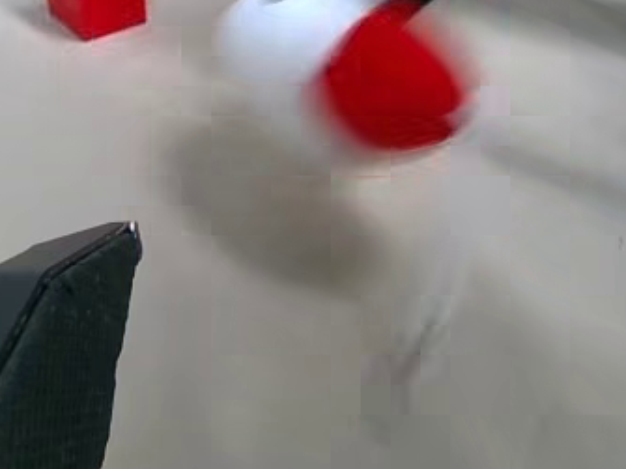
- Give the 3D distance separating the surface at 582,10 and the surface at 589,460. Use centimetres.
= 27.1
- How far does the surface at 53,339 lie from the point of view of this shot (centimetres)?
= 7.4
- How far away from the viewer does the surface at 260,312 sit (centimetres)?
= 21.6
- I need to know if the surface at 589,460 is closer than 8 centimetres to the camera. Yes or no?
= no
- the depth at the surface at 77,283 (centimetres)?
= 8.2
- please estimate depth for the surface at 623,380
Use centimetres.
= 20.8
